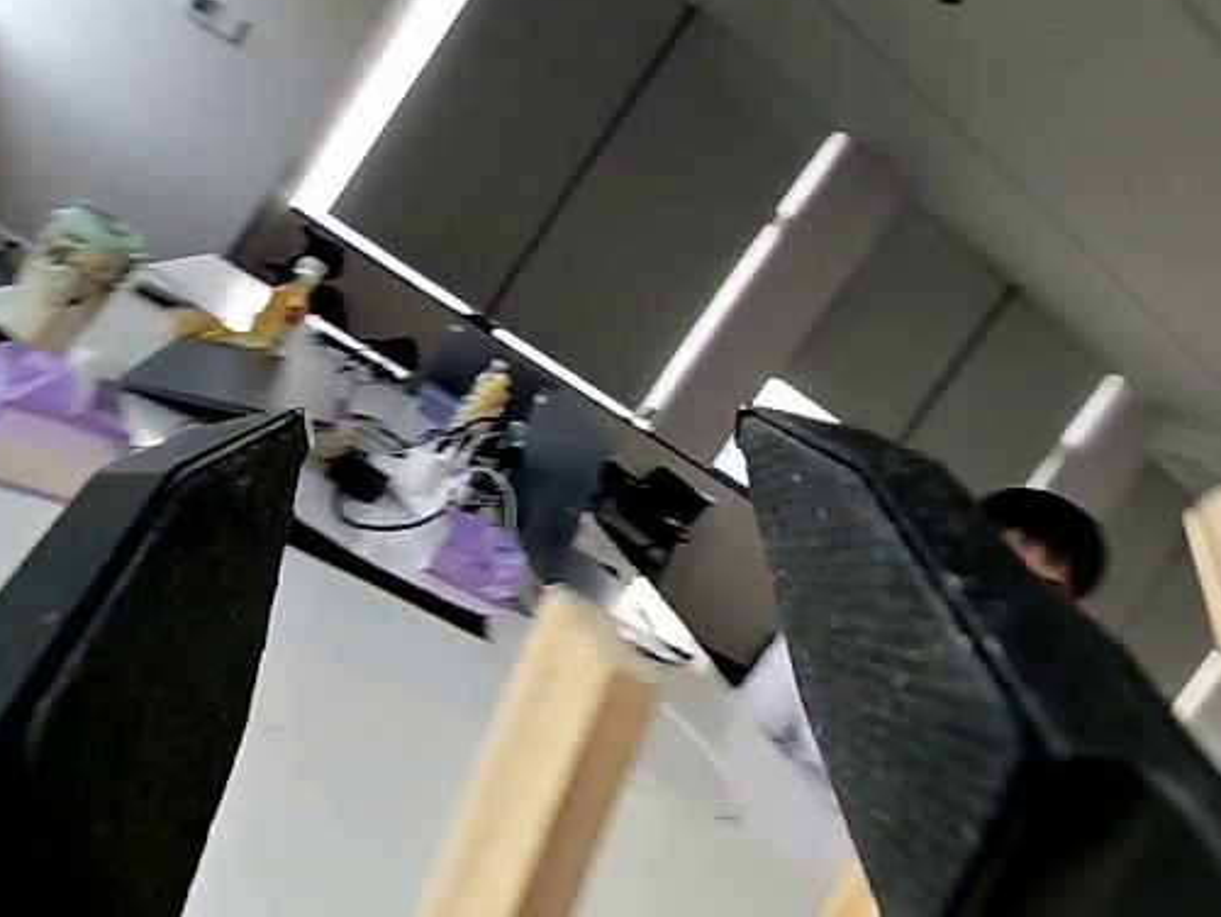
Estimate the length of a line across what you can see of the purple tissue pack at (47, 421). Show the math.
True span ≈ 10.5 cm
Edge pixels: (29, 492), (63, 360)
Span in the image = sqrt((63 - 29)^2 + (492 - 360)^2) = 136 px
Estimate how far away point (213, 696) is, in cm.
7.4
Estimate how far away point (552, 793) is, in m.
0.16
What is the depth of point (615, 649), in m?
0.17
